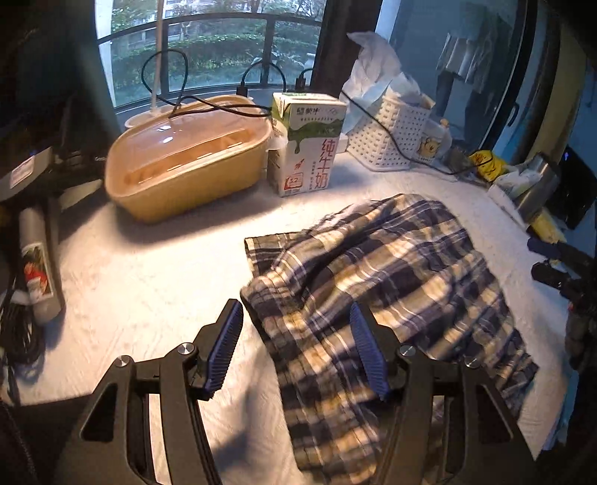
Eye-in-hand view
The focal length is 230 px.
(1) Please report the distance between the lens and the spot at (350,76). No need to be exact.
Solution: The spot at (350,76) sits about 27 cm away.
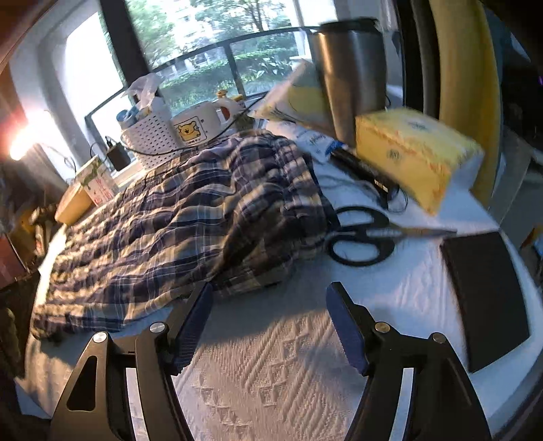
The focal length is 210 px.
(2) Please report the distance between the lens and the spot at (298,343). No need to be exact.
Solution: The spot at (298,343) sits about 12 cm away.
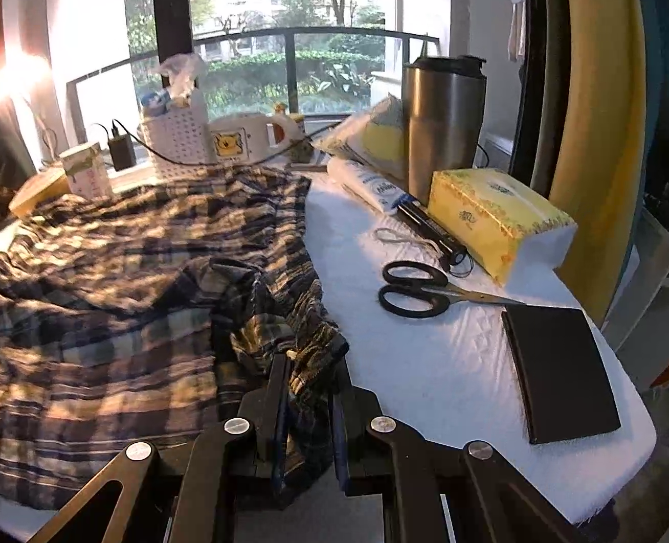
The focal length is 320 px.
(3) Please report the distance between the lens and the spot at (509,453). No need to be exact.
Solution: The spot at (509,453) sits about 13 cm away.
